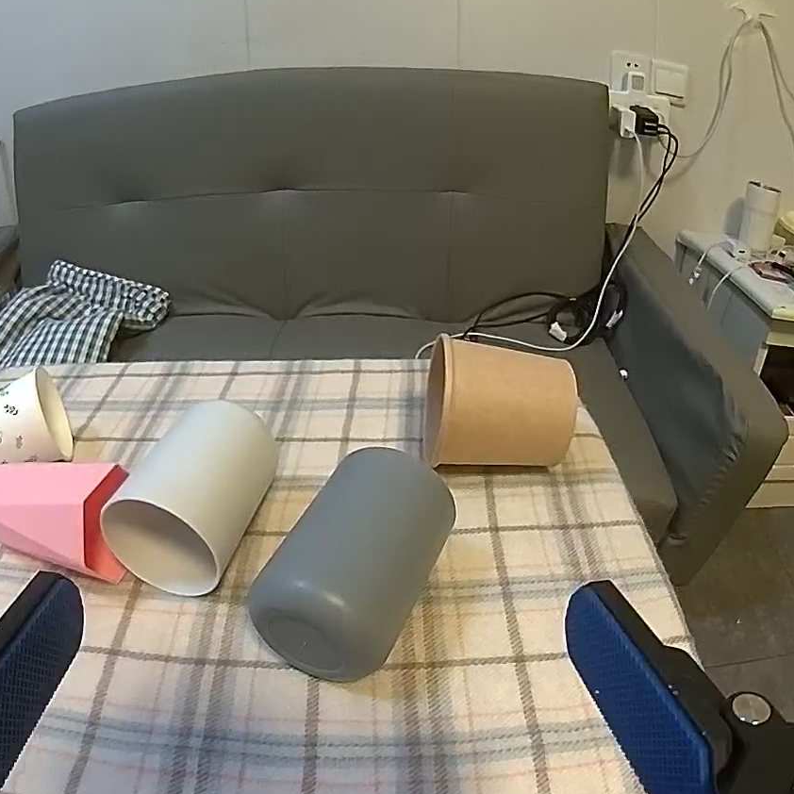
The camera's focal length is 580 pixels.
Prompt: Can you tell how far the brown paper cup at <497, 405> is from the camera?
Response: 342 mm

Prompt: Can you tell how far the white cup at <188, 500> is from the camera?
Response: 278 mm

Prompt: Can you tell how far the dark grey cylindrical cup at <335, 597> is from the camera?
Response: 229 mm

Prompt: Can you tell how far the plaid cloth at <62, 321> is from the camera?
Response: 932 mm

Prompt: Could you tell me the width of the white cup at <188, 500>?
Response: 69 mm

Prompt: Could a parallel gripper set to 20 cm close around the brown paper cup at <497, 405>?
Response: Yes

